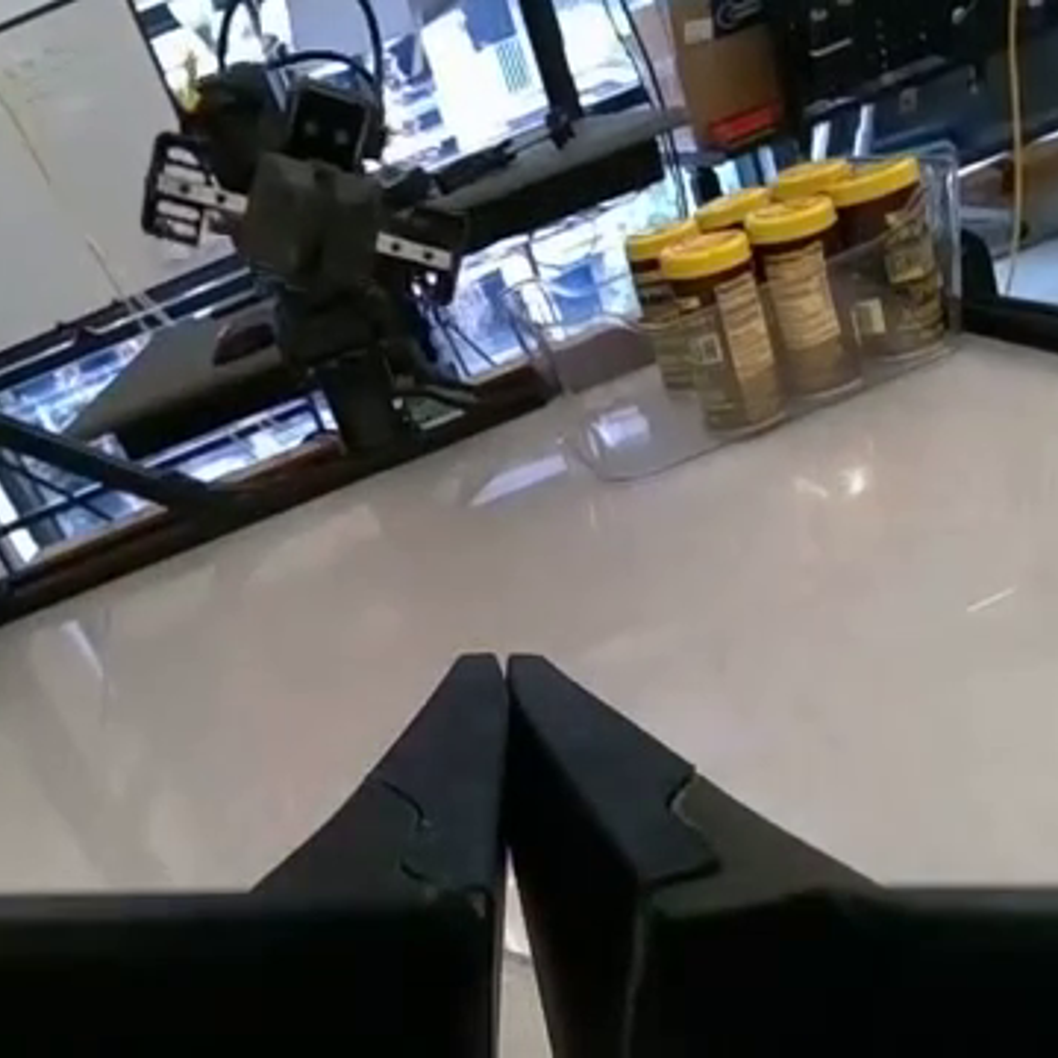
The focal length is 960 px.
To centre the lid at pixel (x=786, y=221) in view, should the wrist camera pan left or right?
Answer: right
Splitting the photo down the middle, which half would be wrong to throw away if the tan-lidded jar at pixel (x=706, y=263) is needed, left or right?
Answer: right
